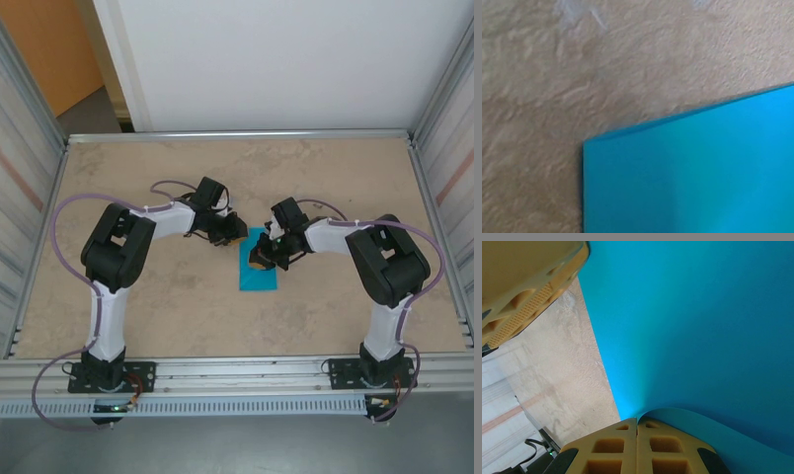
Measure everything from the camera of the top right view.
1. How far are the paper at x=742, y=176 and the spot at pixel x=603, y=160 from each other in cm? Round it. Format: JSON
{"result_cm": 4}
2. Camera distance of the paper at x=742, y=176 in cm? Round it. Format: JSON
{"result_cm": 10}
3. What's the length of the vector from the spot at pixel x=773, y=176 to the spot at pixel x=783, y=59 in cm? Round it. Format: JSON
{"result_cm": 3}
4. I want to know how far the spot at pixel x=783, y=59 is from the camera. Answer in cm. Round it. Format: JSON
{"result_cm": 10}
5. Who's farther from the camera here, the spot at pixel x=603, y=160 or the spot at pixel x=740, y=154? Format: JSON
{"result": "spot at pixel x=740, y=154"}
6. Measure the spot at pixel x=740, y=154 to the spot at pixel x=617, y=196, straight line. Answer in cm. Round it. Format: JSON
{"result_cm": 3}
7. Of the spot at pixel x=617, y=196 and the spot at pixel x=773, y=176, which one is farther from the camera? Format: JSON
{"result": "spot at pixel x=773, y=176"}
